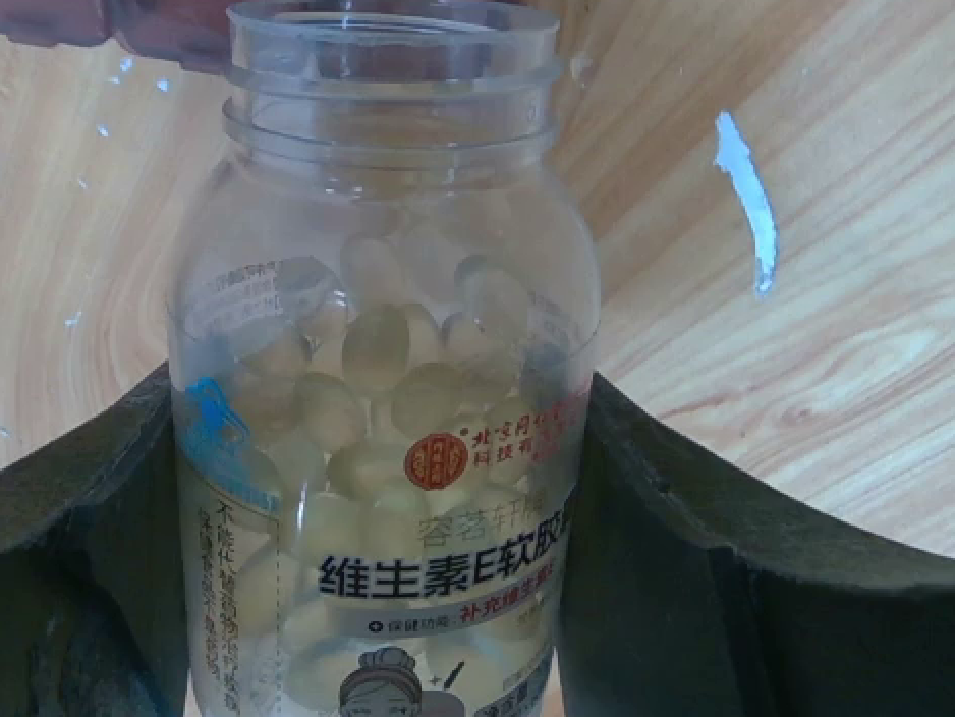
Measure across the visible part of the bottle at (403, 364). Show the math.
True size: about 4.5 cm
Opposite edges: (172, 364), (591, 364)
Size in the image = 591 - 172 = 419 px
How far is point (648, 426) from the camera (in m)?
0.10
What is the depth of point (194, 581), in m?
0.11
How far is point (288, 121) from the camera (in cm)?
8.2
